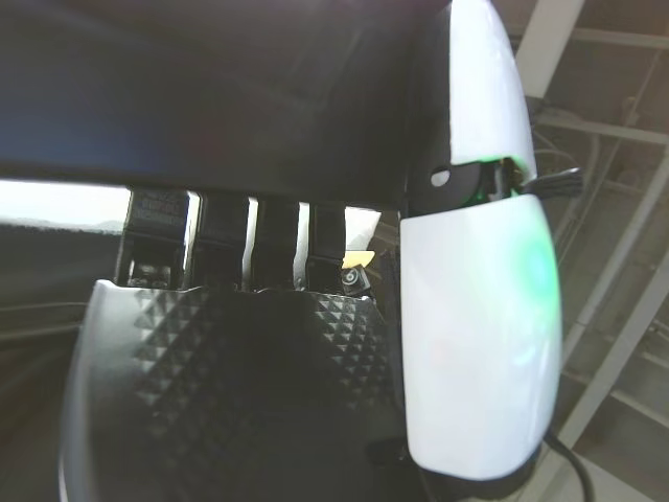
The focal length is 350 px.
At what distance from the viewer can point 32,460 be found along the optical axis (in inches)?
16.52

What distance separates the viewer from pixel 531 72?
166.1 centimetres

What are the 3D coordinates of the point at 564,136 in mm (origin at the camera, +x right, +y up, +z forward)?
(1246, 792, 1939)

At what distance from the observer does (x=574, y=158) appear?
196.5 centimetres

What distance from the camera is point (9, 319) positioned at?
474 mm

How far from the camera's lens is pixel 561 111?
1.91 meters

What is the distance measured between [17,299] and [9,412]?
0.512ft

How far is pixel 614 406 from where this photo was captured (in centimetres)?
223.5

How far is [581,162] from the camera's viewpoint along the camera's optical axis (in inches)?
77.22

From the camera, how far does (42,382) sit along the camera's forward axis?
0.48 metres

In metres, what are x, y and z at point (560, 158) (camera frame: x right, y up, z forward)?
(1.250, 0.682, 1.989)

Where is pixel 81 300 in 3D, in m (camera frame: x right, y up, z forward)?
(-0.426, -0.040, 0.550)

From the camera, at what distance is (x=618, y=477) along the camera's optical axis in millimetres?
2312
